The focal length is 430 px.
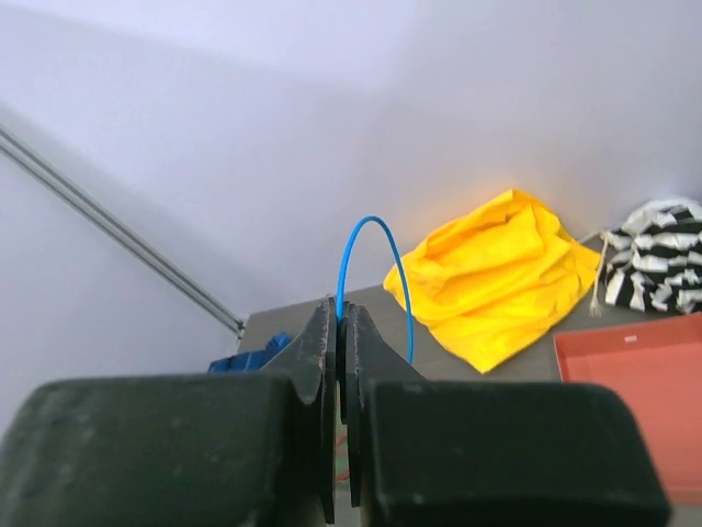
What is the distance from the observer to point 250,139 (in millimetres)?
689

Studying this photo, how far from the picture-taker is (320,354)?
9.5 centimetres

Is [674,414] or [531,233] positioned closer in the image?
[674,414]

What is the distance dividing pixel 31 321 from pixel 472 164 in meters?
0.79

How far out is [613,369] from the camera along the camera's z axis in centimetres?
58.6

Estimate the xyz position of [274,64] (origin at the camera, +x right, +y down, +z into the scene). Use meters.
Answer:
(-0.107, -0.273, 0.587)

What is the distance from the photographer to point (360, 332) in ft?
0.36

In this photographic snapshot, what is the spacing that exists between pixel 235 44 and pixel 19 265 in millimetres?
539

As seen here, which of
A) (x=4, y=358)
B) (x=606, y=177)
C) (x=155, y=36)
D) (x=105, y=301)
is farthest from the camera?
(x=105, y=301)

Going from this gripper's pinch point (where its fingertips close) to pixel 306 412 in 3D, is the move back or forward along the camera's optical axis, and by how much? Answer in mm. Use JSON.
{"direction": "back", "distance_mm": 106}

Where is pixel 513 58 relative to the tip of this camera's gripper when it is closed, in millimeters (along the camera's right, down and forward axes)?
(205, -274, 385)

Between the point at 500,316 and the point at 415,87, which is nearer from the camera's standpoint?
the point at 415,87

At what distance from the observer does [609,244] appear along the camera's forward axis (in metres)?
0.69

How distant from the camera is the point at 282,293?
101.1cm

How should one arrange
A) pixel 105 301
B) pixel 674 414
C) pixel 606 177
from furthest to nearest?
pixel 105 301 > pixel 606 177 > pixel 674 414

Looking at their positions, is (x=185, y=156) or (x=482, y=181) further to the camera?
(x=185, y=156)

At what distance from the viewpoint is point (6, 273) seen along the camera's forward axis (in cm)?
71.7

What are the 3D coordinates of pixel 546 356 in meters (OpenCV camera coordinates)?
(0.294, 0.141, 0.647)

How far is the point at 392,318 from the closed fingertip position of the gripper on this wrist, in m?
0.71

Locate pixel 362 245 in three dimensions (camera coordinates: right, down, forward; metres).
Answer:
(0.019, -0.034, 0.842)

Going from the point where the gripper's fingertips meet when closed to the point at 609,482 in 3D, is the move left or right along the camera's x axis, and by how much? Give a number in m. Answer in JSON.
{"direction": "right", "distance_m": 0.020}

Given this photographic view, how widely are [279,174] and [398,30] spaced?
0.31m

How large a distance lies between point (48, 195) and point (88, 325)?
0.26 metres

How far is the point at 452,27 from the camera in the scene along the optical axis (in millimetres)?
519

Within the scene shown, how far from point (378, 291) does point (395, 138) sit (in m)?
0.36

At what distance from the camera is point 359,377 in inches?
3.22

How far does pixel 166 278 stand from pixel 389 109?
0.66m
